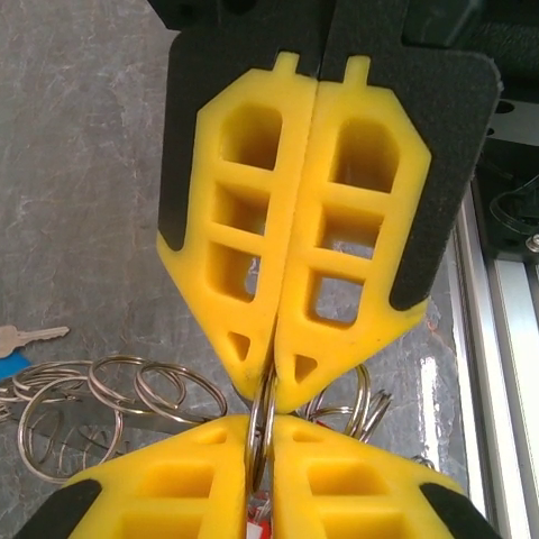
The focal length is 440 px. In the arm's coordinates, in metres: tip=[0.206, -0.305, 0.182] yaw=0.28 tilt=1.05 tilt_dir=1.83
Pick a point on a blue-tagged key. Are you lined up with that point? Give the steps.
Blue-tagged key: at (19, 336)
Going straight down, the gripper lands at: (252, 514)
Gap right in the picture ≈ -0.153 m
Gap up in the picture ≈ 0.102 m
Picture right, in the arm's axes = (cos(yaw), sin(yaw)) = (cos(0.28), sin(0.28)) = (0.961, 0.276)
Picture up, in the arm's axes = (-sin(yaw), cos(yaw)) = (-0.276, 0.961)
Move = gap right × picture right + gap up × picture up = -0.153 × (0.961, 0.276) + 0.102 × (-0.276, 0.961) = (-0.175, 0.056) m
Target = tip + move = (0.206, -0.305) + (-0.175, 0.056) = (0.031, -0.249) m
Distance to move = √((-0.175)² + 0.056²) = 0.184 m
Lined up (within 0.02 m)? 0.184 ≥ 0.02, so no
